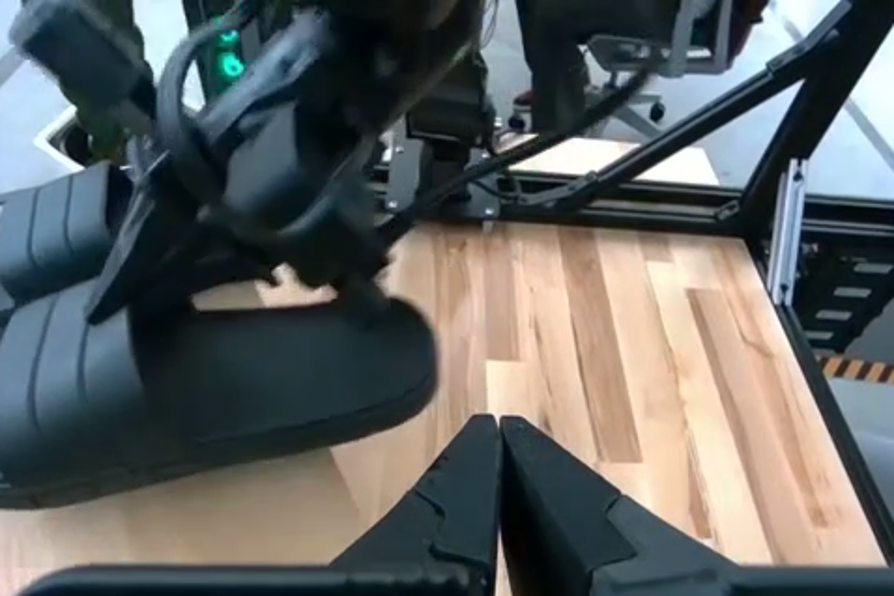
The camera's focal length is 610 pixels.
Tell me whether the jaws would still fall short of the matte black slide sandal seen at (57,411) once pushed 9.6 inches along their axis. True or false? False
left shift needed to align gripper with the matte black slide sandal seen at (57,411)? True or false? True
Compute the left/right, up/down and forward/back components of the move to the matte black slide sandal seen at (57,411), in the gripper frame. 6.3 inches left; 1.9 inches down; 4.3 inches forward
